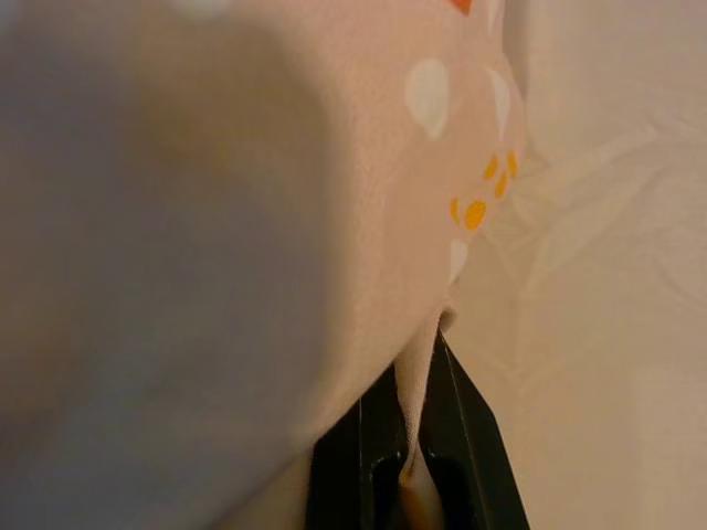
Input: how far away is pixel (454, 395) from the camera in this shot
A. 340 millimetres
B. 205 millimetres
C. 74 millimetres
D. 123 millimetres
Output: C. 74 millimetres
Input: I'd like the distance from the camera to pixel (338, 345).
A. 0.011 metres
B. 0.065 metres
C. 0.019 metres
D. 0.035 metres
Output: B. 0.065 metres
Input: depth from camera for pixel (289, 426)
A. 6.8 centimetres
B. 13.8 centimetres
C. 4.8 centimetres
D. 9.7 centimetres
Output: A. 6.8 centimetres
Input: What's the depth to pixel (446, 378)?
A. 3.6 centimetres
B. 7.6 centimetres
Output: B. 7.6 centimetres
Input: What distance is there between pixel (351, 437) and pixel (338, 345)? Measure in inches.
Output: 0.6 inches
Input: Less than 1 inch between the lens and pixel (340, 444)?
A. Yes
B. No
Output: B. No
